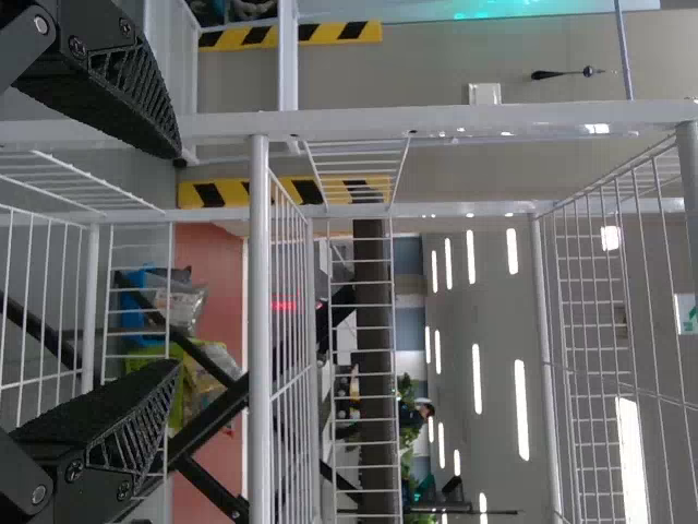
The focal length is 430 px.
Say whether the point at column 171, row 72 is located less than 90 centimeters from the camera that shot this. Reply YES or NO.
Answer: NO
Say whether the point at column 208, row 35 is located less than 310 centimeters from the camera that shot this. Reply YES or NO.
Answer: YES
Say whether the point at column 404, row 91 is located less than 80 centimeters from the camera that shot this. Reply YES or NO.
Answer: NO
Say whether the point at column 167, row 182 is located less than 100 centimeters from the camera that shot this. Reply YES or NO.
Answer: NO
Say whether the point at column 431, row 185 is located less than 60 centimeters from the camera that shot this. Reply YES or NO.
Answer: NO
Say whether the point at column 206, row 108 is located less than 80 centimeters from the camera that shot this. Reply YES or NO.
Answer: NO
